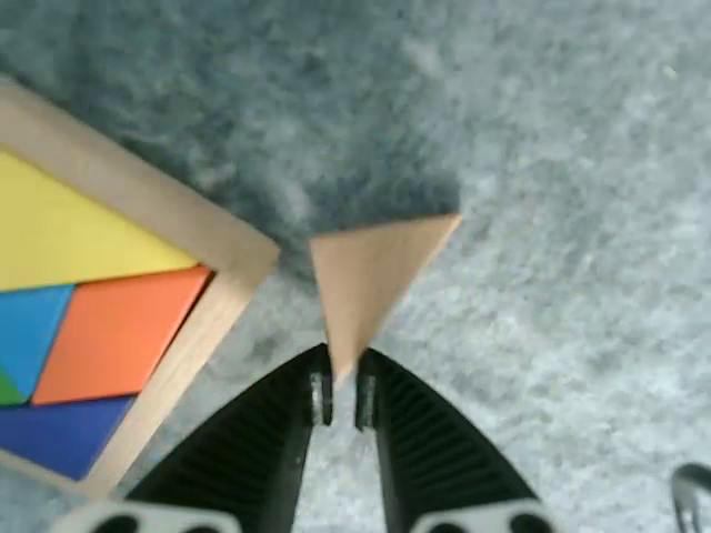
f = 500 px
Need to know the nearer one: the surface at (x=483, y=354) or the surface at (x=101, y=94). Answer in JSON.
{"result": "surface at (x=101, y=94)"}

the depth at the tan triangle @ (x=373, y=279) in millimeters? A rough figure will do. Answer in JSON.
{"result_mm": 114}

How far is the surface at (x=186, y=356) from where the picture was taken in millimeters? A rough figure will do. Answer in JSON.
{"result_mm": 131}

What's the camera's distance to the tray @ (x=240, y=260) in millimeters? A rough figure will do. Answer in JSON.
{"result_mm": 114}

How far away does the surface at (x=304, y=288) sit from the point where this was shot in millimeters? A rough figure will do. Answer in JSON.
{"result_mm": 128}

